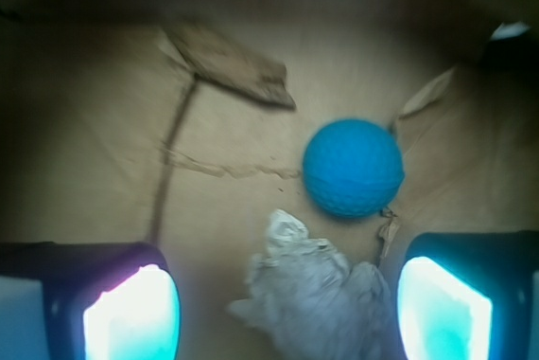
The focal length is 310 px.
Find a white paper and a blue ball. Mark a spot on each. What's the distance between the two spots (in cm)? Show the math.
White paper: at (316, 306), depth ≈ 9.8 cm
Blue ball: at (354, 167), depth ≈ 10.9 cm
Gap across the image ≈ 4.6 cm
Depth gap = 10.9 - 9.8 = 1.1 cm
Straight-line distance = √(gap across the image² + depth gap²) = √(4.6² + 1.1²) = 4.7 cm
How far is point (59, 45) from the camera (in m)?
0.14
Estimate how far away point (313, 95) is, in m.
0.15
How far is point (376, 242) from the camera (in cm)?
14.1
